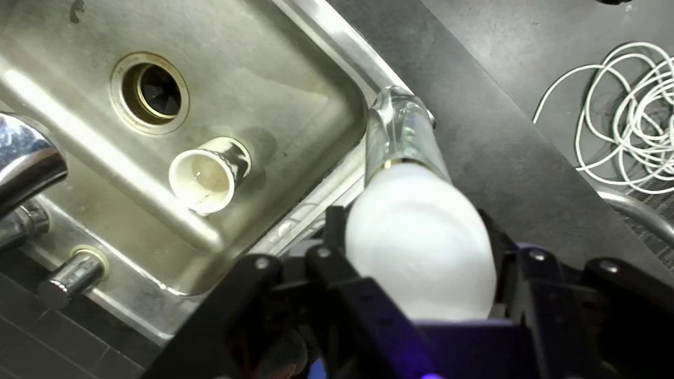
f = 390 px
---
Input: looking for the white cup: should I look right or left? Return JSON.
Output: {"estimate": "left"}
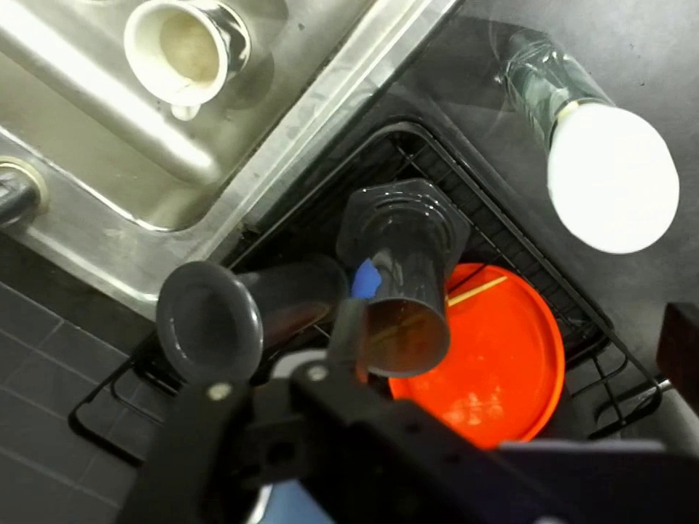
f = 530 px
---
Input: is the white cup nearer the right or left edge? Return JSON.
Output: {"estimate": "left"}
